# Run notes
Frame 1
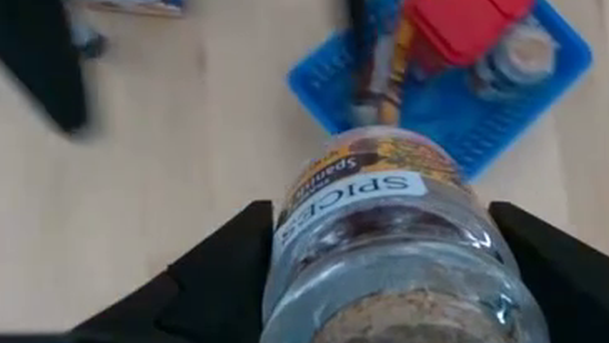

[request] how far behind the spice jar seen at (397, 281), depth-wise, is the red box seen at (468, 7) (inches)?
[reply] 8.4 in
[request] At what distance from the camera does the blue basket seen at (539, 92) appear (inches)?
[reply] 12.4 in
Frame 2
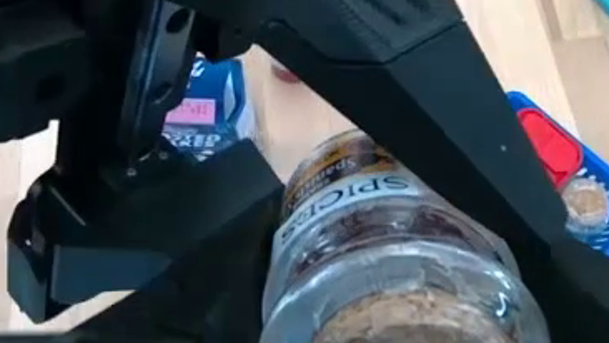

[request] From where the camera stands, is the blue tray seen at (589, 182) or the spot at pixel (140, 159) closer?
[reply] the spot at pixel (140, 159)
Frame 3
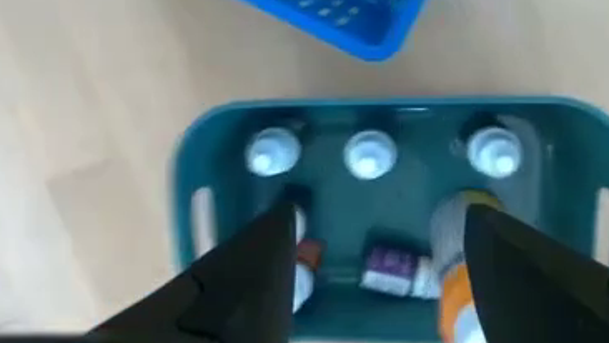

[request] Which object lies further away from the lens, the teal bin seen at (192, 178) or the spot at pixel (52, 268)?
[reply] the spot at pixel (52, 268)
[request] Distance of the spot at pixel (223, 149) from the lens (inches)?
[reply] 8.4 in
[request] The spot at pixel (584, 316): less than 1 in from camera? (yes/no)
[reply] no
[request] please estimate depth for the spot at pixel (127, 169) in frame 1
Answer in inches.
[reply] 13.9 in
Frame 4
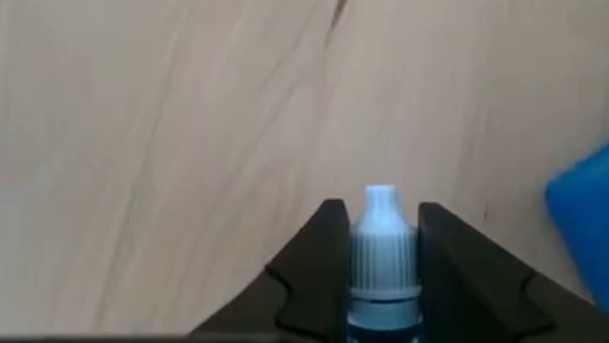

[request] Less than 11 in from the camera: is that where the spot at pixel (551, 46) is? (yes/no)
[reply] yes
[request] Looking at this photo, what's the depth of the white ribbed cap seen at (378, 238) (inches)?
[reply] 3.7 in
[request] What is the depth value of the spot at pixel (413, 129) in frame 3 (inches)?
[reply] 9.0 in
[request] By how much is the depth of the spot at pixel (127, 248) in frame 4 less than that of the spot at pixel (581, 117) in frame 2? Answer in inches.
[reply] 10.1 in
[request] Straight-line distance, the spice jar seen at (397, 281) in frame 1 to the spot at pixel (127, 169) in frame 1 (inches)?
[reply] 12.2 in
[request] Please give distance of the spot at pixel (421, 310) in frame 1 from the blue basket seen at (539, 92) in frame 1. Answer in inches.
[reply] 11.4 in
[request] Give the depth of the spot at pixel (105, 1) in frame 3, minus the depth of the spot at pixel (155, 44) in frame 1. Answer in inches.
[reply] -4.7 in
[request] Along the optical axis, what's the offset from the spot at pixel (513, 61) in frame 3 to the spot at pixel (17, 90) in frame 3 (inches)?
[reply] 1.7 in
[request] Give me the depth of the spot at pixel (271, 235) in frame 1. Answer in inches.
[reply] 3.7 in
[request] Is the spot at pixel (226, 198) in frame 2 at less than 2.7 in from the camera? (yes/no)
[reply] no
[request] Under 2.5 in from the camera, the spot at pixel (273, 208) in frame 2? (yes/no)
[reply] no
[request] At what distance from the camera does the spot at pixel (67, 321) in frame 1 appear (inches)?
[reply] 13.6 in
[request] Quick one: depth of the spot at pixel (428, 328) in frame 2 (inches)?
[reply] 2.3 in
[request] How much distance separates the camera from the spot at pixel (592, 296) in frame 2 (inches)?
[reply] 2.6 in
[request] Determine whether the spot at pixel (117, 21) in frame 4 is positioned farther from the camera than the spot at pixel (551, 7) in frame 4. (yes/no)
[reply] no
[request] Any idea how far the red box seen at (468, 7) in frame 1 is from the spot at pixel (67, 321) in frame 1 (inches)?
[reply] 11.9 in
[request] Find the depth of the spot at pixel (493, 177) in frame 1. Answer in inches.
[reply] 14.3 in
